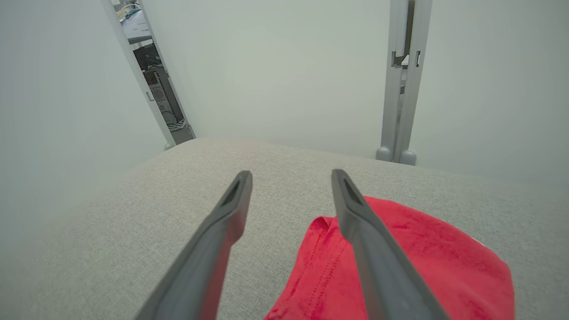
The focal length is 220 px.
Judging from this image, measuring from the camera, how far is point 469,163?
0.56 metres

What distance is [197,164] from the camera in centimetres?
46.7

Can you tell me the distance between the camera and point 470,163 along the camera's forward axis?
554 millimetres

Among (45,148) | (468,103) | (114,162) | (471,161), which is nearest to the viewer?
(468,103)

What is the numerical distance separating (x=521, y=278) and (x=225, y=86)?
0.93 meters

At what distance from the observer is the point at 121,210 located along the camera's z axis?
37.3cm

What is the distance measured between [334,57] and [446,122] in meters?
0.33

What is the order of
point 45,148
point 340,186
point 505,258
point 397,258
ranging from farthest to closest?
1. point 45,148
2. point 505,258
3. point 340,186
4. point 397,258

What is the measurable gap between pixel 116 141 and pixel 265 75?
1.944 feet

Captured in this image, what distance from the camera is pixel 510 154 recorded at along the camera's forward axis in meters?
0.49

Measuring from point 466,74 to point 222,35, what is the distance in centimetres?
73.3

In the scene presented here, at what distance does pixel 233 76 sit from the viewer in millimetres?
840

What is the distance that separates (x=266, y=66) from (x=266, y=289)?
0.69m

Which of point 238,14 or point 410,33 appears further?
point 238,14

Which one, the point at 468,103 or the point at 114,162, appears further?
the point at 114,162

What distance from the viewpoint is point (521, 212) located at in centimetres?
24.8

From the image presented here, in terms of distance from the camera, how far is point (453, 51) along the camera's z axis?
46.1 centimetres

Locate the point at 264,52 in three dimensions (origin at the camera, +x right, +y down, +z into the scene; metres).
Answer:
(-0.065, -0.348, 0.714)

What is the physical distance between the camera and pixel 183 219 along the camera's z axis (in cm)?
32.4

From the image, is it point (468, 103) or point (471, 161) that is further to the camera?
point (471, 161)

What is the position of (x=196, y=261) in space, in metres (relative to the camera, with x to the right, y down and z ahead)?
(-0.026, 0.030, 0.064)

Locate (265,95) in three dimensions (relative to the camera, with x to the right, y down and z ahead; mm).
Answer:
(-69, -233, 803)

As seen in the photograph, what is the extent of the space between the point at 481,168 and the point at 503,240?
42.8 centimetres
